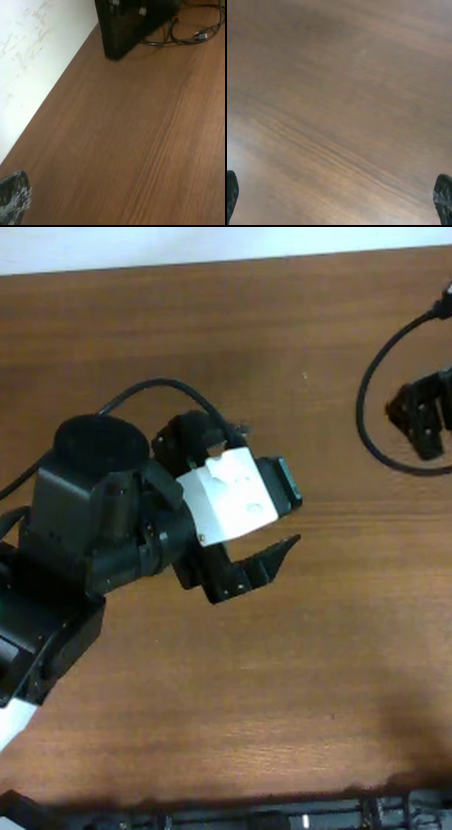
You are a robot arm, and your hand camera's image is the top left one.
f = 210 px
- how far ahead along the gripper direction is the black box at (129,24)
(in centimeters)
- 11.0 centimeters.
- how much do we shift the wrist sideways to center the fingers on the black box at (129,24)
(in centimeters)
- 0.2 centimeters left.
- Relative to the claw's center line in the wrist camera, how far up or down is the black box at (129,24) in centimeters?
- 6.1 centimeters up.
